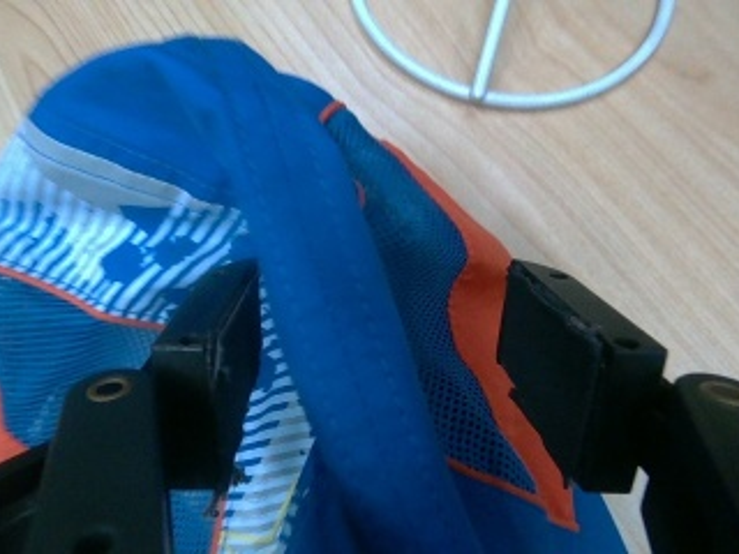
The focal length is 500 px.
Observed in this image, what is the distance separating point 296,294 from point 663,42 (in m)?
0.217

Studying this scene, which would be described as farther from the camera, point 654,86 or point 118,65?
point 654,86

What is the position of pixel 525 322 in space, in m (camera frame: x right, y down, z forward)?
(0.028, 0.008, 0.094)

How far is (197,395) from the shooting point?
0.067 m

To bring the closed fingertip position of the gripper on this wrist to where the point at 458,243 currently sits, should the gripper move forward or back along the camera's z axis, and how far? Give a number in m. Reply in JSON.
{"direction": "forward", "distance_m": 0.030}

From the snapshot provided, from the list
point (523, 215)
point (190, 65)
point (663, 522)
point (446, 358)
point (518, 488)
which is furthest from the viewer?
point (523, 215)

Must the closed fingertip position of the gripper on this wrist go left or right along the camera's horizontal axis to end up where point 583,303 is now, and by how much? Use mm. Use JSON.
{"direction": "right", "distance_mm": 35}

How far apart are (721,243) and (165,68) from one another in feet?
0.655

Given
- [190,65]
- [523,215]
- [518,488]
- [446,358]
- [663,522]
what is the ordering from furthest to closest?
[523,215] → [446,358] → [518,488] → [190,65] → [663,522]

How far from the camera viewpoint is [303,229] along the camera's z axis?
79 millimetres

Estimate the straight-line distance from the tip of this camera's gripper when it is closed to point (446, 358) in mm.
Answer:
34

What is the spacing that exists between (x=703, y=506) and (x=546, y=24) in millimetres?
210

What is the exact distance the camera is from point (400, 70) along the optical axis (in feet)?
0.682

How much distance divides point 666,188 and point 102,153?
0.196 meters

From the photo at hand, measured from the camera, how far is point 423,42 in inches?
8.32

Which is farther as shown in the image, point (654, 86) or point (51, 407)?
point (654, 86)

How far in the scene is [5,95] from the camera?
0.644ft

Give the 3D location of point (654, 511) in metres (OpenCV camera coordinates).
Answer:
(0.038, 0.031, 0.070)

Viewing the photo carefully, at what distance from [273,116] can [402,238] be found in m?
0.059

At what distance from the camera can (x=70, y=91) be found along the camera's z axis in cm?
10.5

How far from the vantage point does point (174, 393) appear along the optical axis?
0.218 feet

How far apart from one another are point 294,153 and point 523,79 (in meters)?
0.158

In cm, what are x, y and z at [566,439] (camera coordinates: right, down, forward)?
(3.0, 2.5, 8.0)

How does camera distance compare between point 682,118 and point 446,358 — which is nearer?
point 446,358

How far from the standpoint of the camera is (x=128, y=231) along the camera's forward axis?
0.125 meters

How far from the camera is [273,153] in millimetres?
82

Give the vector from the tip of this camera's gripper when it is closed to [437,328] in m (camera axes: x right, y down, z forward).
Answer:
(0.018, 0.008, 0.028)
